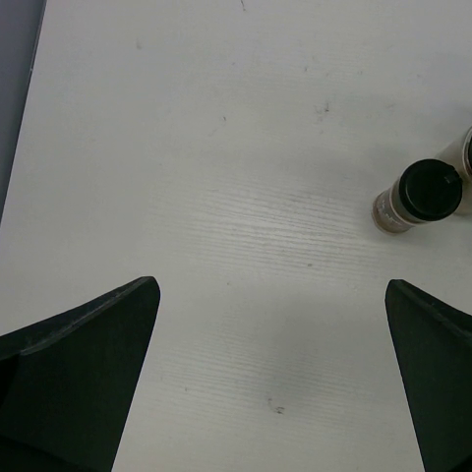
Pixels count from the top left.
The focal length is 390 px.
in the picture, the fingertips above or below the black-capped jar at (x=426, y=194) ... below
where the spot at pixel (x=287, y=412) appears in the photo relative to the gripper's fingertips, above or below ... below
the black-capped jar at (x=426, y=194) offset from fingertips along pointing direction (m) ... 0.10
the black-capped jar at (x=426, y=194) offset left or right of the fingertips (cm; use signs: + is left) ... -9
